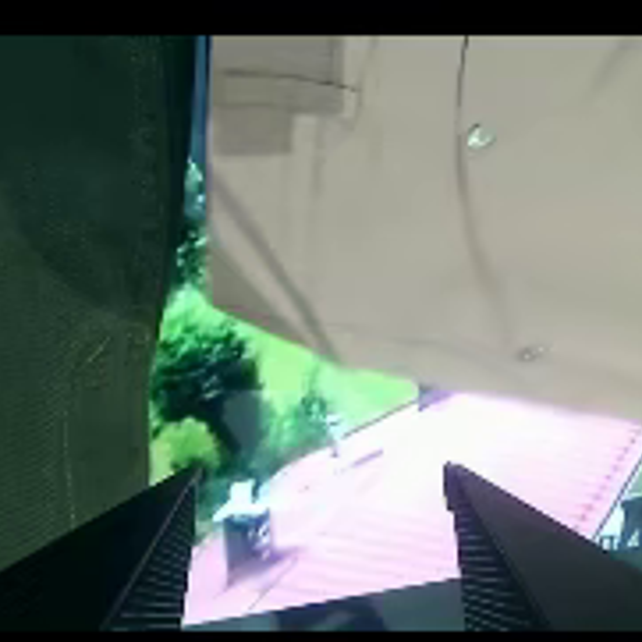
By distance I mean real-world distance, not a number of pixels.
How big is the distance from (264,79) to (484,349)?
0.471 feet

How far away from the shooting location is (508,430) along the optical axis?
14.60 inches

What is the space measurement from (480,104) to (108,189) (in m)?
0.15

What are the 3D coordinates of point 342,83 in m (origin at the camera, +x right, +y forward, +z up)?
(0.008, 0.326, 0.090)

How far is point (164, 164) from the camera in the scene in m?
0.30

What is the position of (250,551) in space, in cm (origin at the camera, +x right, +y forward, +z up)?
(-3.0, 36.0, -9.9)

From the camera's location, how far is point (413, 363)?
1.187 feet

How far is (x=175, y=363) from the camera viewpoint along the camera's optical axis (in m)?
0.34

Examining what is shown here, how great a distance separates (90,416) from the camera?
11.78 inches

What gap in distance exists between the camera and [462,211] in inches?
13.64

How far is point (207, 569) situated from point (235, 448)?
0.177 feet

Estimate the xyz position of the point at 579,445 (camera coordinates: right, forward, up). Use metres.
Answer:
(0.114, 0.376, -0.055)

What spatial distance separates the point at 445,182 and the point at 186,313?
0.380ft

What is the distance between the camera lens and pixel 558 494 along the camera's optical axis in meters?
0.38

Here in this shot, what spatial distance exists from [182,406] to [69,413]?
0.201ft

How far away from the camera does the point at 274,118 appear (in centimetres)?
32.7

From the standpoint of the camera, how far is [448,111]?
33.5cm
